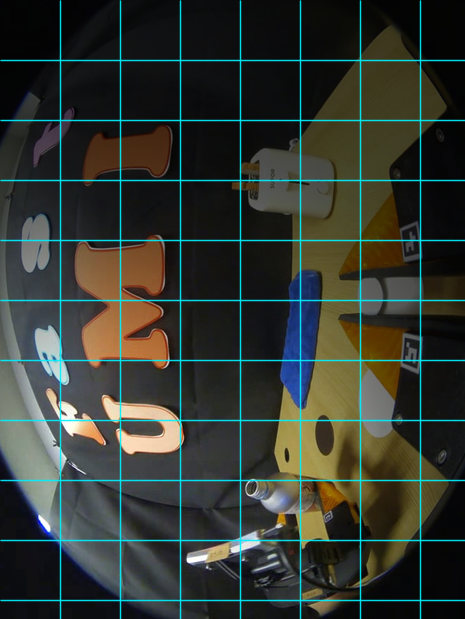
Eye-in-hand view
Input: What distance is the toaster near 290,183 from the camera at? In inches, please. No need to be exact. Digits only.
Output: 12
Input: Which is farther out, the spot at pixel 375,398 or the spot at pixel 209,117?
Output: spot at pixel 209,117
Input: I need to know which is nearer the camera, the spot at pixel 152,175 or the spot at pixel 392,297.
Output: spot at pixel 392,297
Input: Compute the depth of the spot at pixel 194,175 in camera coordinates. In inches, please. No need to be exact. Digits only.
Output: 17
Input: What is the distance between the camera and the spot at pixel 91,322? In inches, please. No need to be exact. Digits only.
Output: 19
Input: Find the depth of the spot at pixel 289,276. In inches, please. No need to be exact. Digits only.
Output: 22
